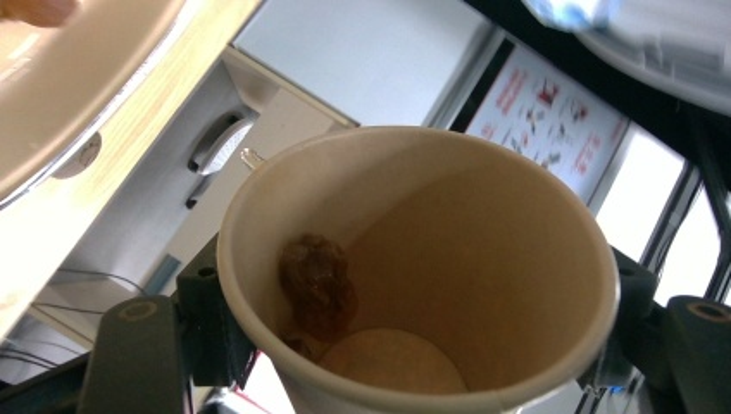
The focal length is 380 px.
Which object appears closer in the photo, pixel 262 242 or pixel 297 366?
pixel 297 366

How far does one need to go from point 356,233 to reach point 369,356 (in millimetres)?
50

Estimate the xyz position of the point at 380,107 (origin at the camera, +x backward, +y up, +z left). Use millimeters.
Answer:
(-1474, 389, -61)

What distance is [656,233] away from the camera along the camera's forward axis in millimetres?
1505

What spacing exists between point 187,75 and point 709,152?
1786 millimetres

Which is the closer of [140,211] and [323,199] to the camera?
[323,199]

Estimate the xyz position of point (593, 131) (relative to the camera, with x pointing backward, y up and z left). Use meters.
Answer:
(-1.508, 0.303, -0.930)

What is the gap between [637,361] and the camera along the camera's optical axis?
0.071 meters

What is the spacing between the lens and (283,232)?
9.7 centimetres

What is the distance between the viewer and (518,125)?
1489mm

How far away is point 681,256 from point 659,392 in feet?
6.308

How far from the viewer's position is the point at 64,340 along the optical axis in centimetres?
142.7

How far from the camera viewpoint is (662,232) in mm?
1512

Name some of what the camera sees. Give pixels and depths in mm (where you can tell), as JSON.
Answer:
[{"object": "brown scrap", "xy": [318, 285]}, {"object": "cup", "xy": [483, 242], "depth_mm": 111}]

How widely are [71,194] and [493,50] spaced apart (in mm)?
1547

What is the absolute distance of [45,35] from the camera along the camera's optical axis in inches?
4.61

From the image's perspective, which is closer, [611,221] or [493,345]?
[493,345]

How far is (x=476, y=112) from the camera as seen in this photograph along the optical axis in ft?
4.865
